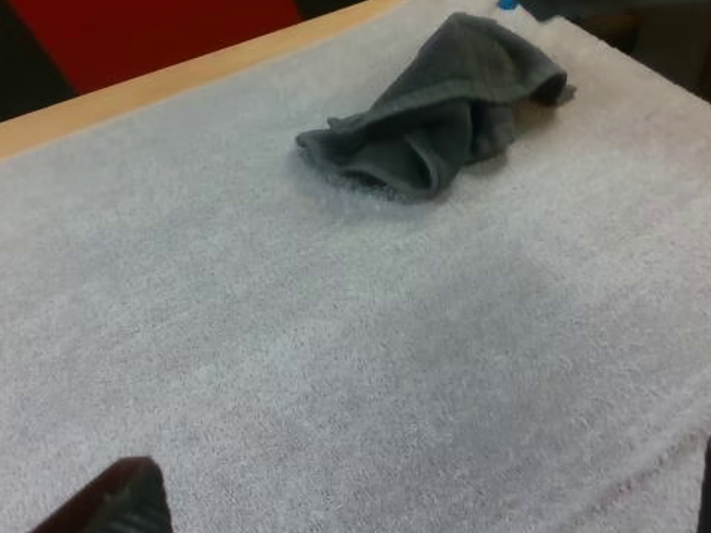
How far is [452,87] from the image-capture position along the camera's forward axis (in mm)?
634

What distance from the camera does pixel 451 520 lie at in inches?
17.89

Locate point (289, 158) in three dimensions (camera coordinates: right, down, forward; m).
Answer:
(-0.049, -0.080, 0.679)

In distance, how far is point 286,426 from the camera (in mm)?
493

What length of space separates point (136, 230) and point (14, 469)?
194 mm

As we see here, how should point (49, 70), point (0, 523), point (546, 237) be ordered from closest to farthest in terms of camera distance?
point (0, 523) → point (546, 237) → point (49, 70)

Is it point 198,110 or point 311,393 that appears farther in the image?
point 198,110

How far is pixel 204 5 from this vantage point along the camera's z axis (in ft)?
3.096

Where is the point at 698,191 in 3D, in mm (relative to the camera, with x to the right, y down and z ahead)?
(259, -57, 679)

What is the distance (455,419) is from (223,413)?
129 millimetres

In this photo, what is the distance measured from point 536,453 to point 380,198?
23.4cm

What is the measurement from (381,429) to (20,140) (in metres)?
0.358

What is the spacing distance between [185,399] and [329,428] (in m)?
0.082

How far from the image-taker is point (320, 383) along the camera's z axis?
0.518 metres

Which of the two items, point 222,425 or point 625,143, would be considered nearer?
point 222,425

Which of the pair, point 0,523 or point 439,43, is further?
point 439,43

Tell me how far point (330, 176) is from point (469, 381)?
207mm

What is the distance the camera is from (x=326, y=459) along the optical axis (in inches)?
18.83

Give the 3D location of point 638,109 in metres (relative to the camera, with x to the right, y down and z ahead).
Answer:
(0.239, -0.133, 0.764)

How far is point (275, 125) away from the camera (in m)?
0.710

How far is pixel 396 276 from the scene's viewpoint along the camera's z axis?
1.934 feet

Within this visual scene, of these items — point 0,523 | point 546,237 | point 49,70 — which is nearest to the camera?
point 0,523

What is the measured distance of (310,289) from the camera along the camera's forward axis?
575 mm
